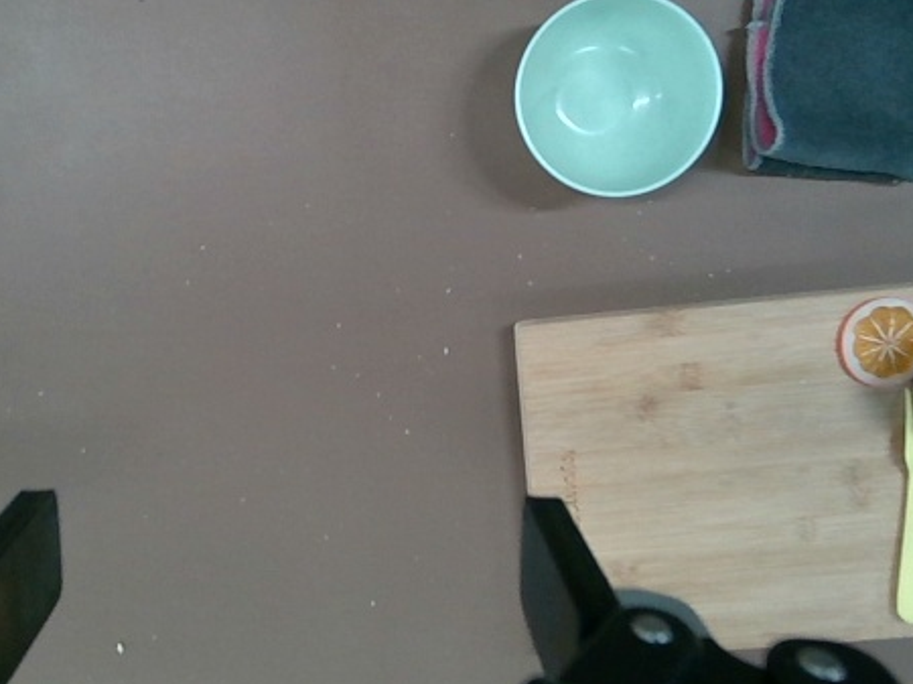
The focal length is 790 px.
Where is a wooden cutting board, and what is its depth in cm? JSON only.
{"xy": [725, 469], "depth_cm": 51.8}
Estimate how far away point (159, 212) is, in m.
0.537
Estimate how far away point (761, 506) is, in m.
0.519
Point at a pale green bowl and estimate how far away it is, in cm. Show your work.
Position in the image: (617, 78)
Endpoints: (516, 93), (721, 93)
Apparent span = 721 - 516 = 205 px
Real span ≈ 11.7 cm
Depth = focal length * real span / apparent span = 790 * 11.7 / 205 = 45.1 cm
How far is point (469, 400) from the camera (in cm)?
53.7
